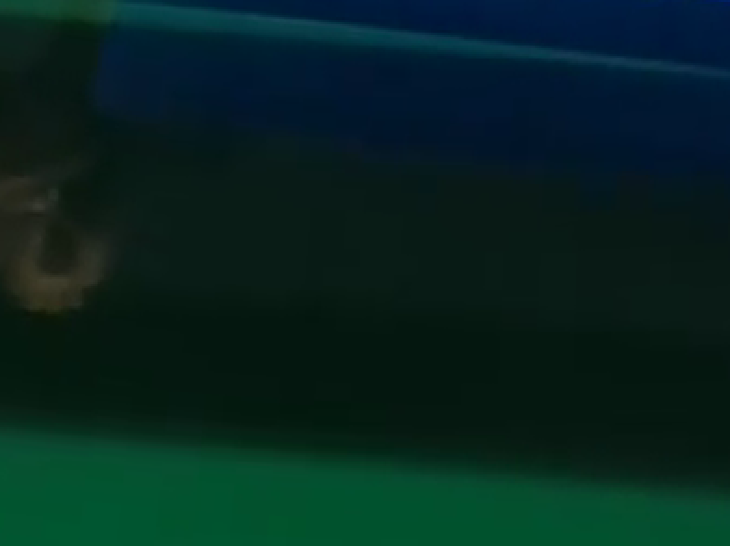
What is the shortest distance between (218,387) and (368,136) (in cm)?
30.9

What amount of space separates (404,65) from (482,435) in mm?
389

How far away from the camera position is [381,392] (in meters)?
1.522

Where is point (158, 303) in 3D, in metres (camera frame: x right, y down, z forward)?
(-0.214, 0.032, 1.487)

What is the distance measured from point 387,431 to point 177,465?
222 mm

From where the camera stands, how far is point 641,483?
146.0cm

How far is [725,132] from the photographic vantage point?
135.9cm

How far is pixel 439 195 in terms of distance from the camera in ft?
4.902

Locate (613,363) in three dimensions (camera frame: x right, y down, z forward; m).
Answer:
(0.250, 0.090, 1.473)

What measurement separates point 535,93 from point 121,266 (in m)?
0.455

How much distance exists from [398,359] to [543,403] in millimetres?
155

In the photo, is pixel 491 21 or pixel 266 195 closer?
pixel 491 21

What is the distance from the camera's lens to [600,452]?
4.831 ft

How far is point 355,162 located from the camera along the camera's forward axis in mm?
1464

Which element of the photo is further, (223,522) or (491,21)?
(223,522)

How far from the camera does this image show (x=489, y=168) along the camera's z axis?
1.481 m

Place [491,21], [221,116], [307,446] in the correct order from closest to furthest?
[491,21]
[221,116]
[307,446]

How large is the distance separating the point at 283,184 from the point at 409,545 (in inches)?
15.71

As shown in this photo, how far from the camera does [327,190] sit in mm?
1470

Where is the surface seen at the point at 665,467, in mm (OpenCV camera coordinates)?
(295, 190, 1447)

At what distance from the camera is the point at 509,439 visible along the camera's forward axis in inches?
58.96

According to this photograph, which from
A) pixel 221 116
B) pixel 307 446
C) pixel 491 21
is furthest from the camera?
pixel 307 446
